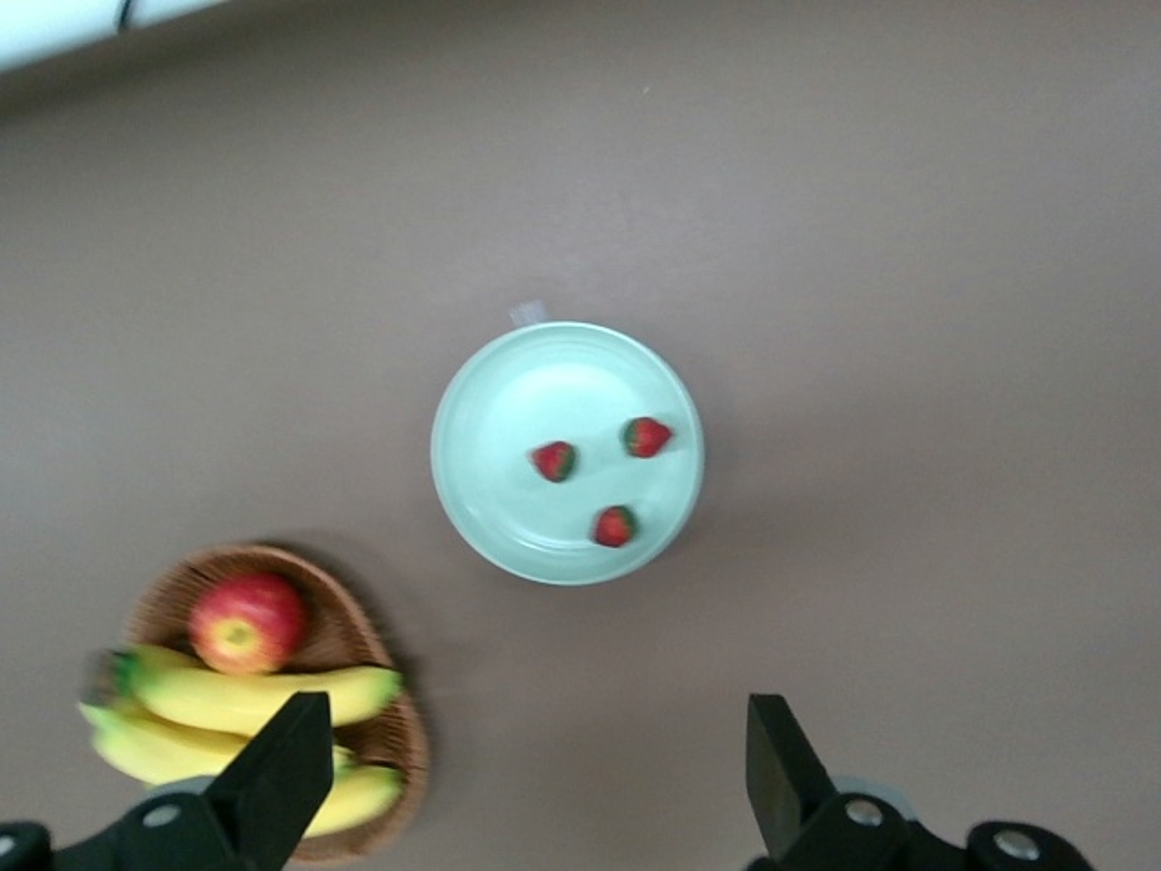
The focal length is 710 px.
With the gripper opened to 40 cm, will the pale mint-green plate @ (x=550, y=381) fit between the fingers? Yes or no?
Yes.

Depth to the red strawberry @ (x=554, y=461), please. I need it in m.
~0.516 m.

